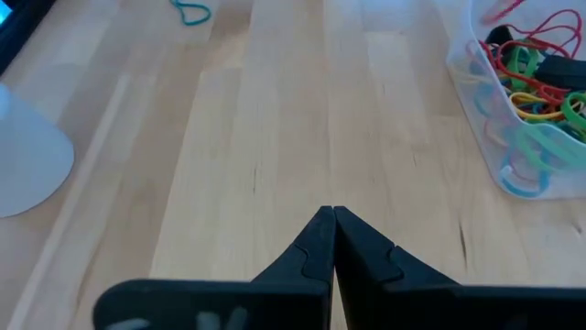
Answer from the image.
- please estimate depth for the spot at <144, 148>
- about 28.1 centimeters
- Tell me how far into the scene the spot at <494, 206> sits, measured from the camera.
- about 23.5 centimeters
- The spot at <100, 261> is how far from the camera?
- about 22.9 centimeters
